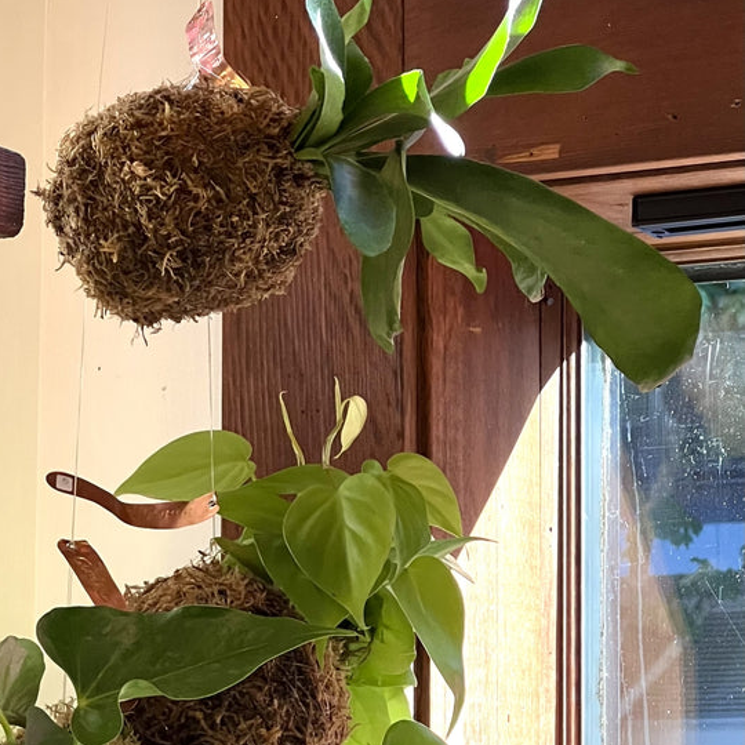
will need to grip the hanging kokedama moss ball near x=182, y=200, how wide is it
Report lengths in feet. Reply in plain English.
Answer: Probably around 0.5 ft.
What's the length of the vector from the hanging kokedama moss ball near x=182, y=200 to the hanging planter near x=355, y=140 in feet? Reply in plain English.
Answer: Around 0.4 ft, point to point.
how far away is the hanging planter near x=355, y=140 from the camera in this shot
Report lengths in feet. Reply in plain English.
Answer: Roughly 4.8 ft.
